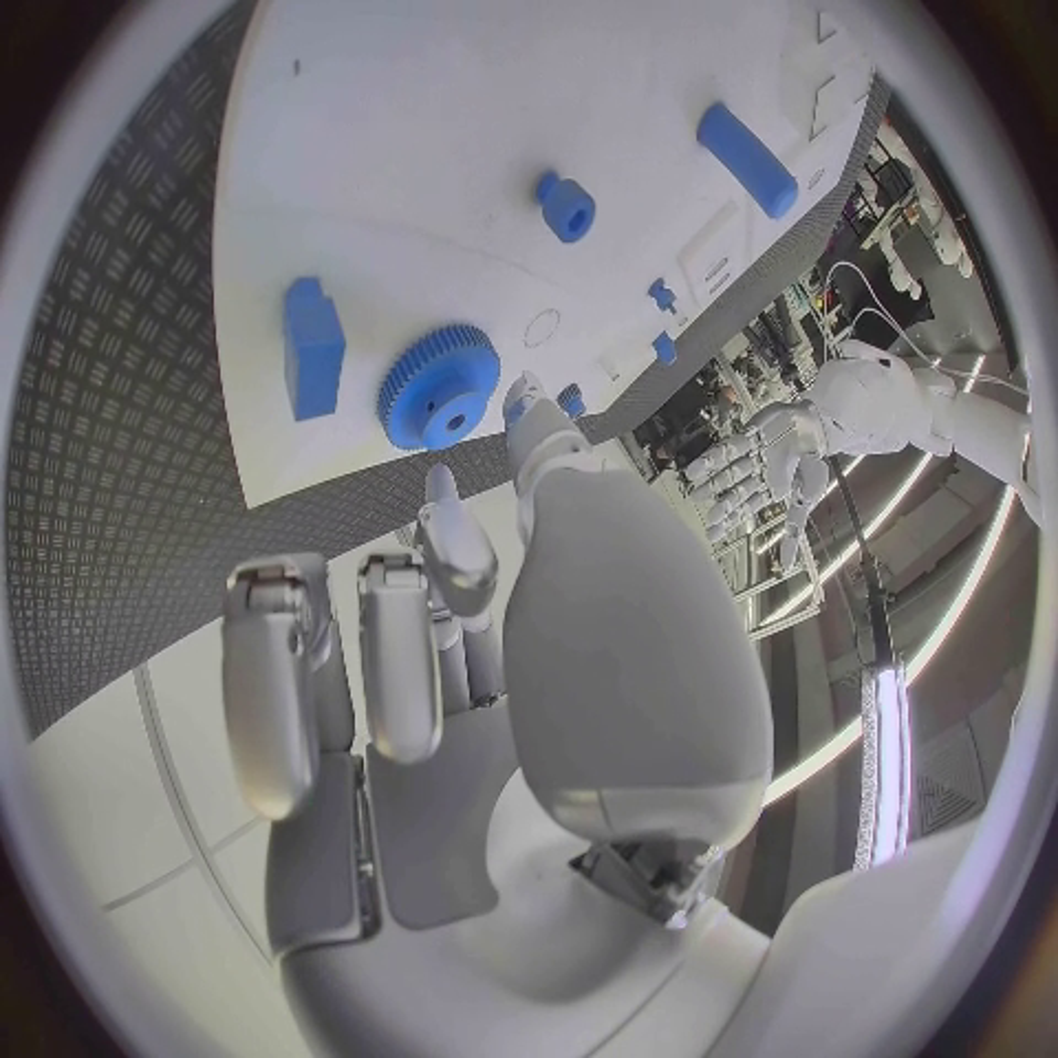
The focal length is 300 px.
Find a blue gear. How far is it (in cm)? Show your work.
Location: (441, 384)
Edges: (391, 438), (487, 342)
Size in pixels = sqrt((487 - 391)^2 + (438 - 342)^2) = 136 px
True size ≈ 5.4 cm
Depth = focal length * true size / size in pixels = 300 * 5.4 / 136 = 11.9 cm
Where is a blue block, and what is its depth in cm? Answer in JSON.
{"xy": [314, 340], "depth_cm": 5.2}
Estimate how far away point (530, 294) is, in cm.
12.1
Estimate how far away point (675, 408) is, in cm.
169.4
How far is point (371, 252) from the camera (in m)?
0.064
